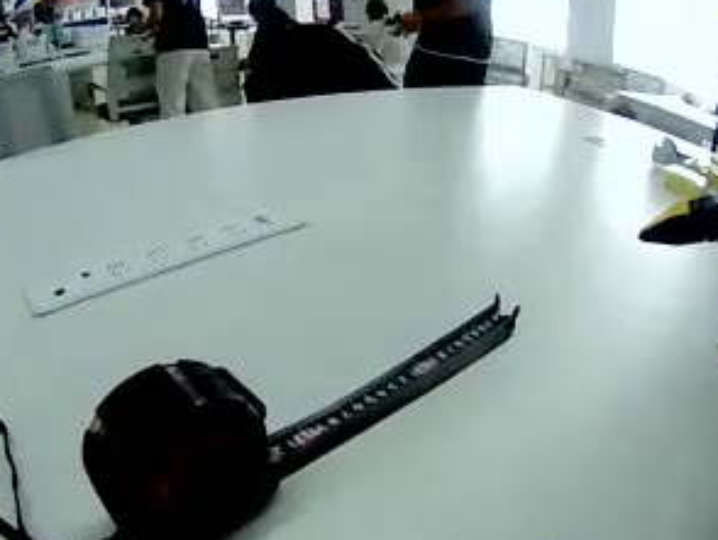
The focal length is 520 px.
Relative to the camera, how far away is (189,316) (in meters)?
0.387

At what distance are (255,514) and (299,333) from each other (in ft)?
0.534

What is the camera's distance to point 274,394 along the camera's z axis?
32.1 cm

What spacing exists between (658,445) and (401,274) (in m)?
0.269

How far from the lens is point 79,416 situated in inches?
11.04

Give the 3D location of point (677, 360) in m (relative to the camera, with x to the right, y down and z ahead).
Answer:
(0.290, 0.071, 0.392)

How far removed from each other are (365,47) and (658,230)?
1.467 metres

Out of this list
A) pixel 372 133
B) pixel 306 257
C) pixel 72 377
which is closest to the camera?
pixel 72 377

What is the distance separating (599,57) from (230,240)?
5.496 m

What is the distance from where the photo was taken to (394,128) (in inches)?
39.40

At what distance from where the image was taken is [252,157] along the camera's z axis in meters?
0.770

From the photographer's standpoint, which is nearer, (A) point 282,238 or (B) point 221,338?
(B) point 221,338

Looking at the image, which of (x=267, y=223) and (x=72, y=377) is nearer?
(x=72, y=377)

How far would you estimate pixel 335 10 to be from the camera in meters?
3.806

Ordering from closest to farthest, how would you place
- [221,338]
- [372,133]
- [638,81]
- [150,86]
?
[221,338], [372,133], [150,86], [638,81]

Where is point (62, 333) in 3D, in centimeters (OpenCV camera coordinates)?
(-23.1, 4.7, 35.2)

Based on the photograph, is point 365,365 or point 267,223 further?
point 267,223

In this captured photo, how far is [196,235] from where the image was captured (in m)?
0.513

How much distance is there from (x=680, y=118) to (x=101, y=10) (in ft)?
18.233

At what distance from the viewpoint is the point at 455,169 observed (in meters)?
0.781

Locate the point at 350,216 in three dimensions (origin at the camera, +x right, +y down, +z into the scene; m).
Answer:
(-0.009, -0.061, 0.581)

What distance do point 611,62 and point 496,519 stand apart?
5.628 m

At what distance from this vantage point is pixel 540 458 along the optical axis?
29.0 centimetres
